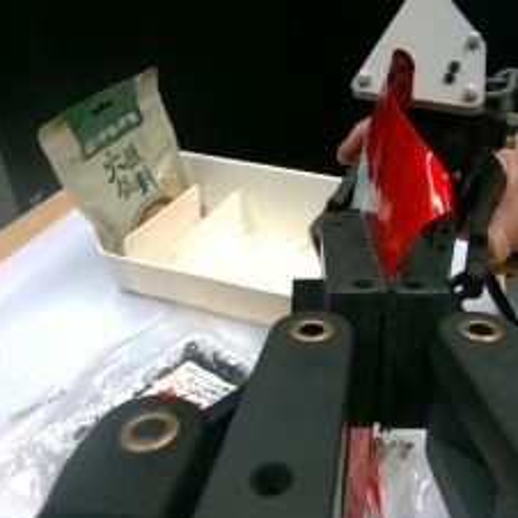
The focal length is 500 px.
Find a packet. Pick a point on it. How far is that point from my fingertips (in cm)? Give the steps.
Where the fingertips would meet: pixel (354, 253), depth ≈ 10.8 cm
Packet: pixel (108, 140), depth ≈ 43.9 cm
Forward = object depth − fingertip depth = 43.9 − 10.8 = 33.1 cm
Right of the fingertips ≈ -20.3 cm
Down from the fingertips ≈ -11.5 cm
Total distance = √(forward² + right² + down²) = √(33.1² + (-20.3)² + (-11.5)²) = 40.5 cm
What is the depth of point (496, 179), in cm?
24.8
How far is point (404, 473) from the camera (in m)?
0.33
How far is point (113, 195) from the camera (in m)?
0.46
